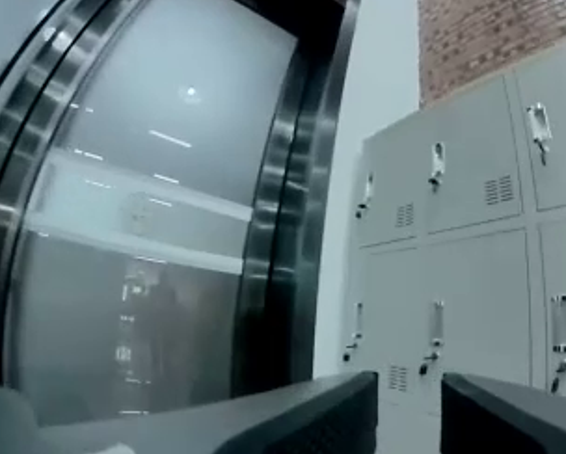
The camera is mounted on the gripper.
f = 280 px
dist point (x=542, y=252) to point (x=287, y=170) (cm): 94.5
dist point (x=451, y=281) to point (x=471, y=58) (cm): 136.3
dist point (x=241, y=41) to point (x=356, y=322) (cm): 128.2
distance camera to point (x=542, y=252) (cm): 37.2
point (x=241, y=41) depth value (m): 1.235
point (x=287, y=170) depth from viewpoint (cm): 114.9
